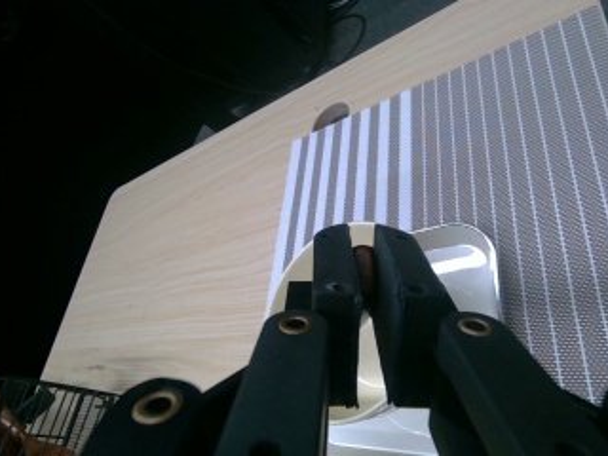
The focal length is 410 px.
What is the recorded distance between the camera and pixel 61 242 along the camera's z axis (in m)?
1.290

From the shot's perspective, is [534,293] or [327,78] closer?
[534,293]

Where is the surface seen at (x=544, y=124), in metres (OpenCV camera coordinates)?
(0.169, -0.073, 0.283)

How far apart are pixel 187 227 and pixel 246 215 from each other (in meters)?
0.122

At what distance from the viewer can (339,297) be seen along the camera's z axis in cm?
7.7

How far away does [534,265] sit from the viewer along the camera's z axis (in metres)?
0.248

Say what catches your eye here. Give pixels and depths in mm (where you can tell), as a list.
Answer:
- brown handle [363, 265]
- bowl [299, 266]: 287 mm

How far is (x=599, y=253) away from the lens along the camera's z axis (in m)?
0.228

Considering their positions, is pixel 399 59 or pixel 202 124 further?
pixel 202 124

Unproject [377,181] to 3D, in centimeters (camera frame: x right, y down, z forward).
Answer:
(6.5, -4.1, 36.6)

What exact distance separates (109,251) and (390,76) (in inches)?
21.37

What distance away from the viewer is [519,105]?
11.91 inches

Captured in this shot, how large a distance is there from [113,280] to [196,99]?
122.3 centimetres

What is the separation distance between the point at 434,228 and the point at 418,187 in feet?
0.192

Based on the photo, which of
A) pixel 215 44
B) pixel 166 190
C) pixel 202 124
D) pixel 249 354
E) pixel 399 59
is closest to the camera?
pixel 249 354

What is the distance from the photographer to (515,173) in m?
0.282

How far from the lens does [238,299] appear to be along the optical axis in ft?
1.393

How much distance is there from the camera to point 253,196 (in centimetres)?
48.5
